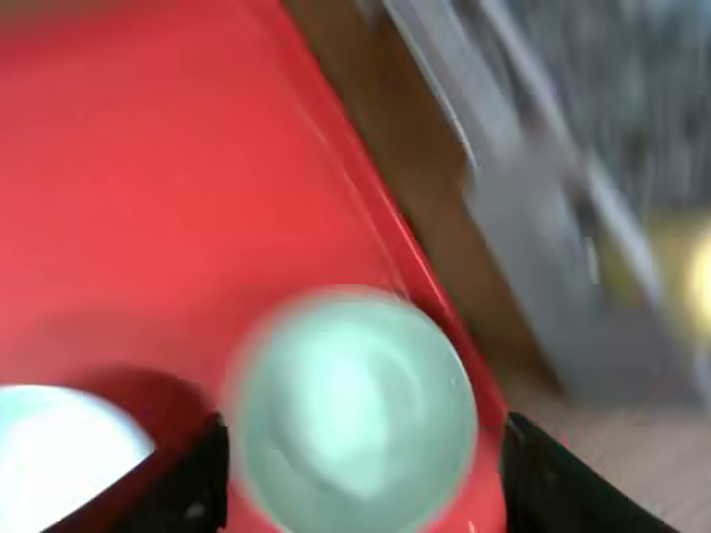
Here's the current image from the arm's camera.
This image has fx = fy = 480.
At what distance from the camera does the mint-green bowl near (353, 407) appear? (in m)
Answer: 0.257 m.
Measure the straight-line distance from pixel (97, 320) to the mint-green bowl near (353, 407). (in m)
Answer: 0.141 m.
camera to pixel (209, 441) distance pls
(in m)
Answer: 0.085 m.
